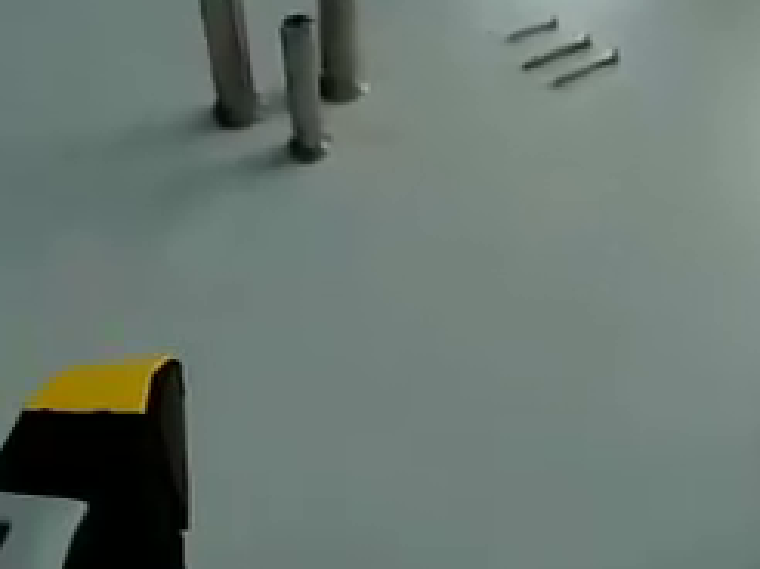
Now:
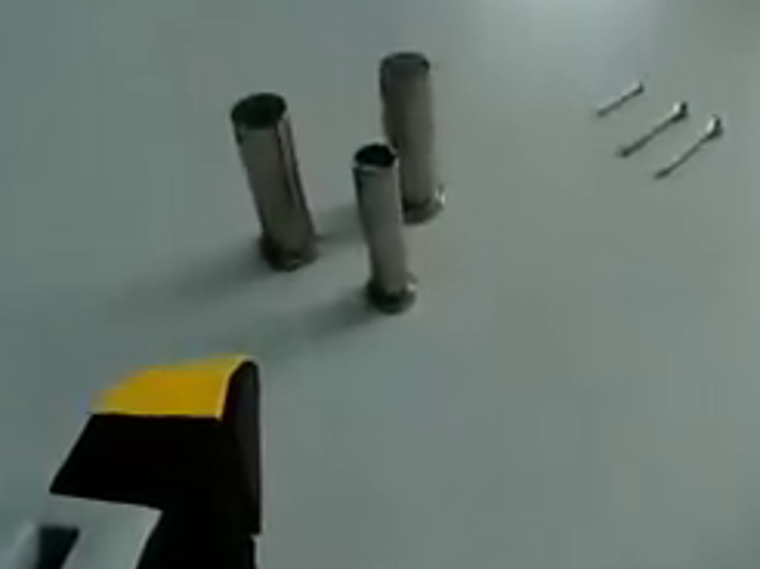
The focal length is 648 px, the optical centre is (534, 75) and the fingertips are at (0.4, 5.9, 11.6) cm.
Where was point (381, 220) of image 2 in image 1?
[301, 82]
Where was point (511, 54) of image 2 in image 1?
out of view
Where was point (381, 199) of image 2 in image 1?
[301, 63]
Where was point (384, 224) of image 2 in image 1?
[303, 86]
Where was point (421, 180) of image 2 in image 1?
[345, 66]
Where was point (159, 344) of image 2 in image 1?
[119, 177]
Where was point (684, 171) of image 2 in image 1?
[577, 87]
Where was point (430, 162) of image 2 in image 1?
[352, 47]
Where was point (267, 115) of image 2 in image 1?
out of view
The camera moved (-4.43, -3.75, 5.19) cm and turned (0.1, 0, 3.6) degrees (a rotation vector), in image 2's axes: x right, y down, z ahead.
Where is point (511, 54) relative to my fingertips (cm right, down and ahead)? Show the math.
In image 1: out of view, so can't triangulate
Depth: about 35.7 cm
Right of the camera = (x - centre x) * depth / focal length = (511 - 534) * 35.7 / 648 = -1.3 cm
Down from the camera = (y - centre y) * depth / focal length = (54 - 75) * 35.7 / 648 = -1.2 cm
From the fingertips = (right, down, depth) - fingertips = (-1.3, -1.2, 35.7) - (0.4, 5.9, 11.6) = (-1.7, -7.1, 24.1) cm
Would the fingertips close on that exact spot? no
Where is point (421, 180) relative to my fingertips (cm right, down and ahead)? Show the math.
In image 1: (345, 66)
Lens distortion: small
Corrected for the turn = (345, 66) rotated by (-0.1, 0, -3.6) degrees = (345, 79)
Parallax in y = 79 - 180 = -101 px
Pixels from centre = 79 - 75 = 4 px
Depth = (focal length * move down - pixels from centre * move ahead) / parallax = (648 * (-3.75) - 4 * 5.19) / (-101) = (-2430 - 20.76) / (-101) = -2450.76 / (-101) = 24.3 cm
Right of the camera = (x - centre x) * depth / focal length = (421 - 534) * 24.3 / 648 = -4.2 cm
Down from the camera = (y - centre y) * depth / focal length = (180 - 75) * 24.3 / 648 = 3.9 cm
From the fingertips = (right, down, depth) - fingertips = (-4.2, 3.9, 24.3) - (0.4, 5.9, 11.6) = (-4.6, -2.0, 12.7) cm
Would the fingertips close on that exact spot? no
